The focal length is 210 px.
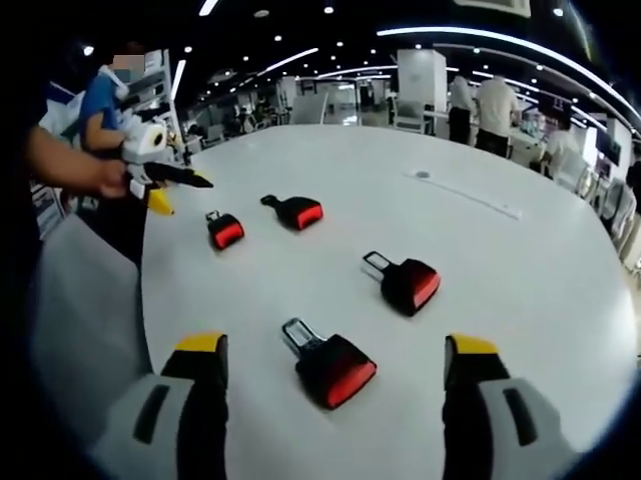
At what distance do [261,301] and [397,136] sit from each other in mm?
934

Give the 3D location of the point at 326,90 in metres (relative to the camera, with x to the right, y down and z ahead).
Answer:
(-0.077, -4.533, 5.017)

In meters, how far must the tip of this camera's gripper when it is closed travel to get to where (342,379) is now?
0.033

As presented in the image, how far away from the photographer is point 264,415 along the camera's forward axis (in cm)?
12.3

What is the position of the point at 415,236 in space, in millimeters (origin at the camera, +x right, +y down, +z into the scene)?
(121, -11, 280)

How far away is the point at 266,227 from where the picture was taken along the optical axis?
0.332m

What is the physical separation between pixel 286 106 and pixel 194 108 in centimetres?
281.9

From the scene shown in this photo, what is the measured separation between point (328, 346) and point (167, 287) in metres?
0.255

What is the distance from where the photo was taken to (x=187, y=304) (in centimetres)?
21.7

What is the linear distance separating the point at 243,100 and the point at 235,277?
672.9cm

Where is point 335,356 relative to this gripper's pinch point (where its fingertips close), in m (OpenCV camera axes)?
(0.001, 0.021, 0.014)

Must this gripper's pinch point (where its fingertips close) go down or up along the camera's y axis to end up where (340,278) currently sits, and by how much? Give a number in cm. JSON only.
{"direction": "up", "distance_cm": 2.3}

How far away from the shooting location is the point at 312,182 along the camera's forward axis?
1.510ft

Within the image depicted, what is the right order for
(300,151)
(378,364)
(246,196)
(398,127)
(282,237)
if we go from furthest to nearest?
(398,127), (300,151), (246,196), (282,237), (378,364)

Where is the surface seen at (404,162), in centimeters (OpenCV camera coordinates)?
(21.0, -22.9, 53.2)

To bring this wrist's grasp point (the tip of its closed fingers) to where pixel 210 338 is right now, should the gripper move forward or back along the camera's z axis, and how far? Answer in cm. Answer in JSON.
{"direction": "back", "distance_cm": 3.6}

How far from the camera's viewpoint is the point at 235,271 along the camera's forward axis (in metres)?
0.258

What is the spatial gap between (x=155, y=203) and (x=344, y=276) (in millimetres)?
267

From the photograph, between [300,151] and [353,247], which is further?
[300,151]

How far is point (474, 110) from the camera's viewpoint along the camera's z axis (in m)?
1.721

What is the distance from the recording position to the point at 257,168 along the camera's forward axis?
61.1 cm

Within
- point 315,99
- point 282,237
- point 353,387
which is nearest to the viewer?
point 353,387

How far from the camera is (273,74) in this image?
4679 mm

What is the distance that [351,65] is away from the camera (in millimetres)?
4547

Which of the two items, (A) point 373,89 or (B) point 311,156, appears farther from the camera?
(A) point 373,89

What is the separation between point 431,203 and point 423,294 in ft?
0.759

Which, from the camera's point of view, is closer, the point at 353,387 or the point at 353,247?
the point at 353,387
